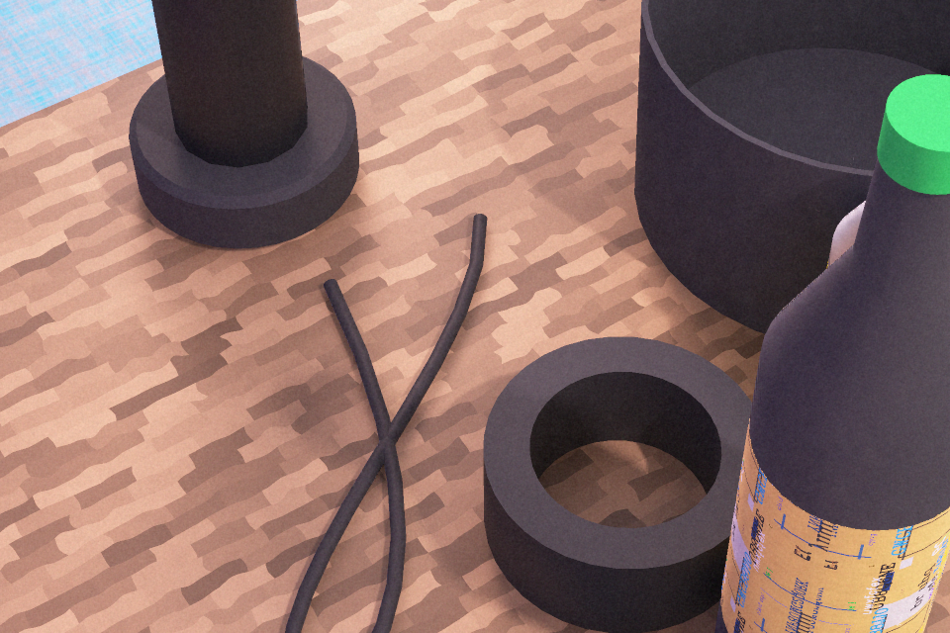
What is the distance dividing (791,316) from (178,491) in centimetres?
31.3

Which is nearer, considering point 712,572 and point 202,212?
point 712,572

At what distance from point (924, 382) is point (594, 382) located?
231 millimetres

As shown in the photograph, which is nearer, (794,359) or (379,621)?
(794,359)

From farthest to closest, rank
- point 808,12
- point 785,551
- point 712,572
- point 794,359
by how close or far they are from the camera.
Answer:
point 808,12 > point 712,572 > point 785,551 > point 794,359

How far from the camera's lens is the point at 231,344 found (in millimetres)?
879

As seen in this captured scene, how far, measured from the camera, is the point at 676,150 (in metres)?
0.842

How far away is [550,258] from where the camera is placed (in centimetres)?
90.9

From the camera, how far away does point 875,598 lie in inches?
26.33

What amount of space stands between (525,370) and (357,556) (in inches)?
4.04

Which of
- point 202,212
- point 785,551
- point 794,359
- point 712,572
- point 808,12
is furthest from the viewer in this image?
point 808,12

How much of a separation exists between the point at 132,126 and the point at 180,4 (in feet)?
0.354

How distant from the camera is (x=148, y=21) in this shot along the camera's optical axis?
2.275 metres

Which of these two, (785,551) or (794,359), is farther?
(785,551)

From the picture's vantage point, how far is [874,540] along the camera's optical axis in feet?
2.100

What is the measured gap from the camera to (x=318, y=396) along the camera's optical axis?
2.823ft

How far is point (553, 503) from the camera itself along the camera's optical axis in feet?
2.513

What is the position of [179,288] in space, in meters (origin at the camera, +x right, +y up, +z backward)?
(-0.135, 0.013, -0.900)

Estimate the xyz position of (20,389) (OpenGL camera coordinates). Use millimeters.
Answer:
(-199, -32, -865)

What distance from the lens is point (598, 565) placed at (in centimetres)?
74.8

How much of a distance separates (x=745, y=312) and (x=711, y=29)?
0.158 m

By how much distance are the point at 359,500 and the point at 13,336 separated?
18.3cm

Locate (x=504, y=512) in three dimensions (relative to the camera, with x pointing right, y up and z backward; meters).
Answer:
(0.011, -0.076, -0.767)
